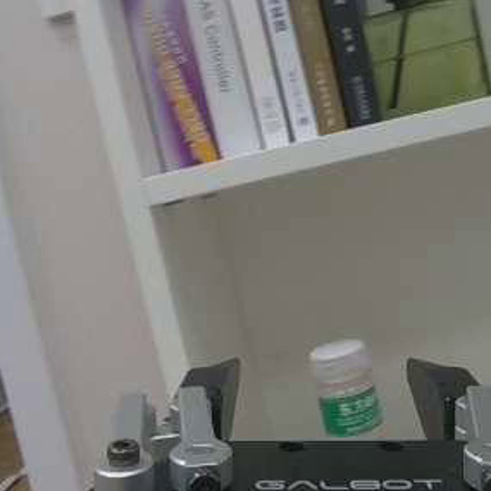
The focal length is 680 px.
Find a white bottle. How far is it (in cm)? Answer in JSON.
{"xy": [341, 364], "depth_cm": 45.3}
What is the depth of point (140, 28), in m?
0.486
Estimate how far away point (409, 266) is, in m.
0.668
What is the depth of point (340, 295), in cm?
67.4
